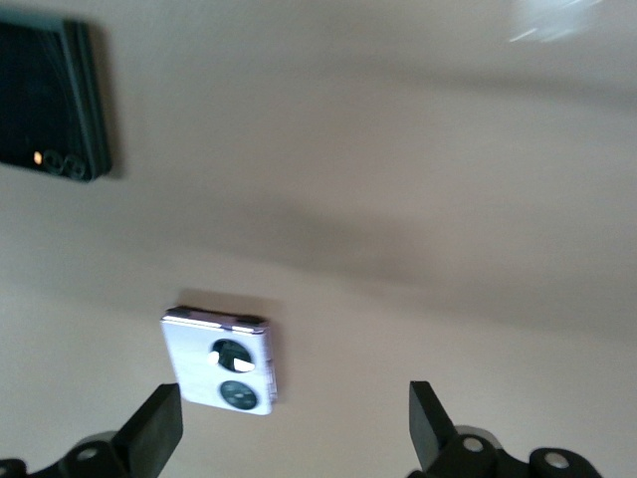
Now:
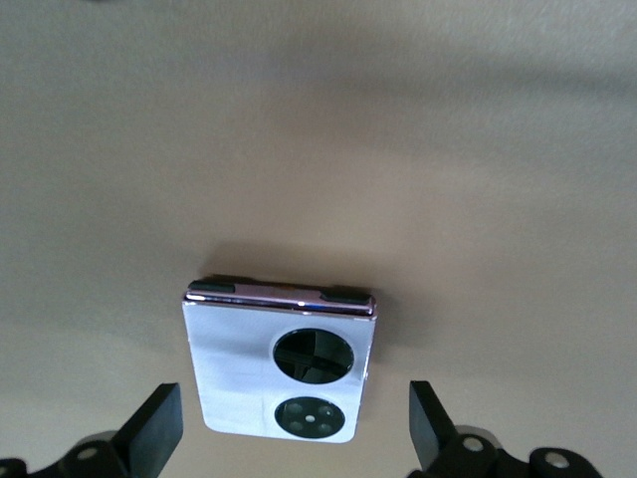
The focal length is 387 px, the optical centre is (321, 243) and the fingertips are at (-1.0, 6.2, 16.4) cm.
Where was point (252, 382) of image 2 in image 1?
[203, 370]
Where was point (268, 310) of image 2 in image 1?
[206, 328]
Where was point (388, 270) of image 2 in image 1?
[277, 306]
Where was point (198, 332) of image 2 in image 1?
[171, 338]
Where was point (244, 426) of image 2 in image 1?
[204, 398]
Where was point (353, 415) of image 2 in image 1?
[265, 396]
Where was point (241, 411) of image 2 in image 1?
[201, 388]
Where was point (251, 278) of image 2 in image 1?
[201, 308]
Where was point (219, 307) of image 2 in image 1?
[180, 325]
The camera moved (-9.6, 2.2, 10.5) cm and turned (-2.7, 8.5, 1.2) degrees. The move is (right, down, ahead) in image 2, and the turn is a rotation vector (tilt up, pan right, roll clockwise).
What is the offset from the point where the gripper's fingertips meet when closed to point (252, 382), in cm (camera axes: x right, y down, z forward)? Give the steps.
Same point in image 1: (203, 370)
Lens distortion: small
Corrected for the turn = (203, 370) rotated by (2.7, -8.5, -1.2) degrees = (142, 360)
Parallax in x = 142 − 252 = -110 px
Pixels from centre = 142 − 321 = -179 px
Depth = (focal length × move right − pixels from centre × move ahead) / parallax = (387 × (-9.6) − (-179) × 10.5) / (-110) = (-3715.2 − (-1879.5)) / (-110) = -1835.7 / (-110) = 16.7 cm
Right of the camera = (x − centre x) × depth / focal length = (252 − 321) × 16.7 / 387 = -3.0 cm
Down from the camera = (y − centre y) × depth / focal length = (382 − 243) × 16.7 / 387 = 6.0 cm
From the fingertips = (right, down, depth) − fingertips = (-3.0, 6.0, 16.7) − (-1.0, 6.2, 16.4) = (-2.0, -0.2, 0.3) cm
Between the fingers? yes
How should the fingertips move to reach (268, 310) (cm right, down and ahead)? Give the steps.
Same point in image 1: (206, 328)
Lens distortion: small
Corrected for the turn = (206, 328) rotated by (2.7, -8.5, -1.2) degrees = (143, 316)
Parallax in x = 143 − 268 = -125 px
Pixels from centre = 143 − 321 = -178 px
Depth = (focal length × move right − pixels from centre × move ahead) / parallax = (387 × (-9.6) − (-178) × 10.5) / (-125) = (-3715.2 − (-1869)) / (-125) = -1846.2 / (-125) = 14.8 cm
Right of the camera = (x − centre x) × depth / focal length = (268 − 321) × 14.8 / 387 = -2.0 cm
Down from the camera = (y − centre y) × depth / focal length = (310 − 243) × 14.8 / 387 = 2.6 cm
From the fingertips = (right, down, depth) − fingertips = (-2.0, 2.6, 14.8) − (-1.0, 6.2, 16.4) = (-1.0, -3.6, -1.6) cm
Between the fingers? no
